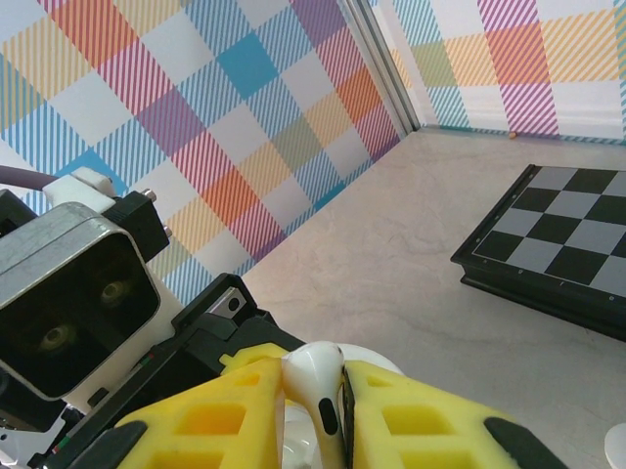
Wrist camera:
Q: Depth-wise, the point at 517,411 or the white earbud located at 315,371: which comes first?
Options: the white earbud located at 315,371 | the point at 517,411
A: the white earbud located at 315,371
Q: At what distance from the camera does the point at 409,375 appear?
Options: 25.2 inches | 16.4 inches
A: 16.4 inches
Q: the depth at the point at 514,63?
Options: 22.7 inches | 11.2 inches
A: 22.7 inches
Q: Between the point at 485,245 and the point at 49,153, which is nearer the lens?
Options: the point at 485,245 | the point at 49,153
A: the point at 485,245
